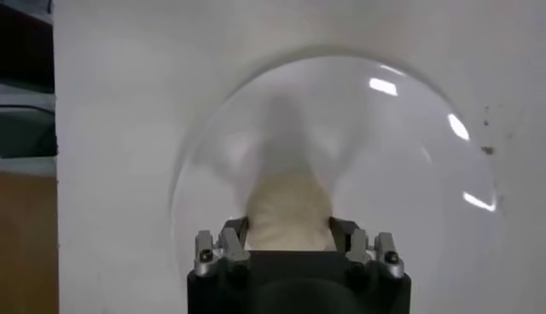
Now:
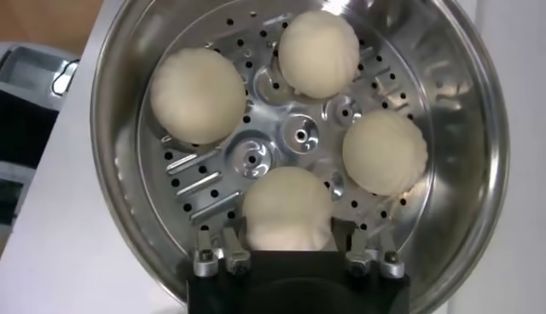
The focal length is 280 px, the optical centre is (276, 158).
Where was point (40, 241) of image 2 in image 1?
[91, 13]
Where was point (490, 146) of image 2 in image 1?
out of view
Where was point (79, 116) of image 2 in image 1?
out of view
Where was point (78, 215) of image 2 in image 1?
out of view
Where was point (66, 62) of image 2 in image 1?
out of view
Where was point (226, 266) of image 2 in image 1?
on the gripper
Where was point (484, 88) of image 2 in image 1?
out of view
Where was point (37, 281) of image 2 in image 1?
[105, 57]
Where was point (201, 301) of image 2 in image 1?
on the gripper
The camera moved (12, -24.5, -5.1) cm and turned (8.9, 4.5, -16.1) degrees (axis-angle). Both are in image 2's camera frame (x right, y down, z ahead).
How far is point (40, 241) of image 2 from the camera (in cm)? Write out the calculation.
In image 1: (91, 13)
Lens distortion: small
With the camera's turn undone = (91, 13) rotated by (-8.9, -4.5, 16.1) degrees = (116, 13)
Parallax in y = 13 - 241 = -228 px
Pixels from centre = 13 - 158 = -145 px
Depth = (focal length * move down - pixels from centre * move ahead) / parallax = (280 * (-24.5) - (-145) * (-5.1)) / (-228) = (-6860 - 739.5) / (-228) = -7599.5 / (-228) = 33.3 cm
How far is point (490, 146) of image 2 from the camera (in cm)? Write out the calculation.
In image 1: out of view, so can't triangulate
Depth ≈ 21.0 cm
